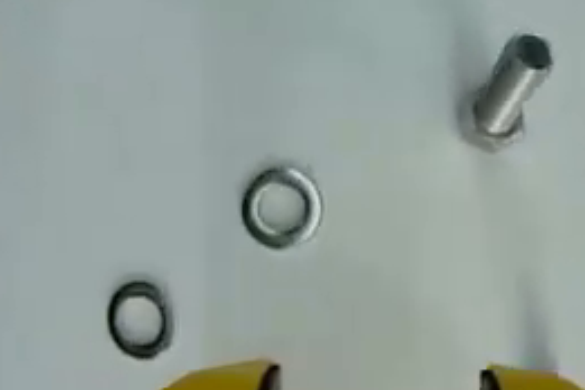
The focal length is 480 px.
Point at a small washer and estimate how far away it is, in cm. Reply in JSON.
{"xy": [281, 175], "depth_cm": 20.8}
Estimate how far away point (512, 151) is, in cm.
21.5
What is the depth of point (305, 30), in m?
0.23
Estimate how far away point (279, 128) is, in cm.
21.6
